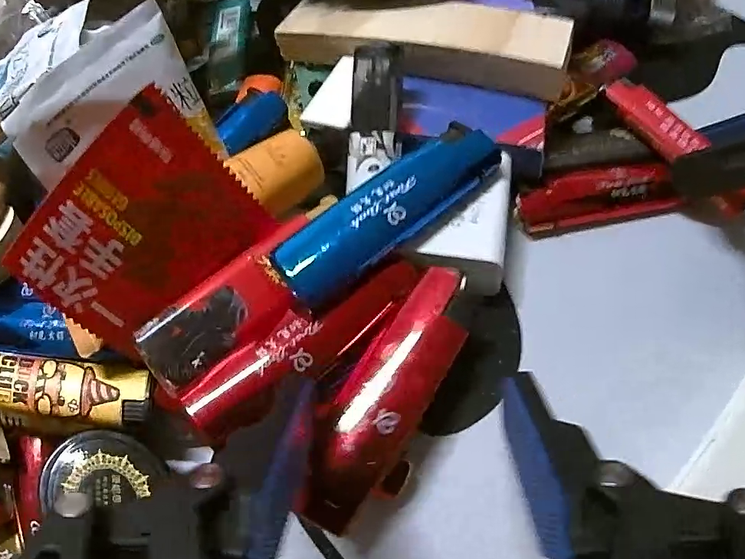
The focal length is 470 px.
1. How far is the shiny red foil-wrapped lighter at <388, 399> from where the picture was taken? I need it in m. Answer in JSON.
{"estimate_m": 0.117}
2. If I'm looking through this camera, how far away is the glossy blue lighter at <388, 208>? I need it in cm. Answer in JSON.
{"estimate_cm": 13.4}
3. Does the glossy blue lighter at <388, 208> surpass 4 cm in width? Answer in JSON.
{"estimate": false}
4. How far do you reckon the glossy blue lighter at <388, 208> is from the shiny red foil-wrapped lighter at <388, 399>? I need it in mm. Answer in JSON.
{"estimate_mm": 54}
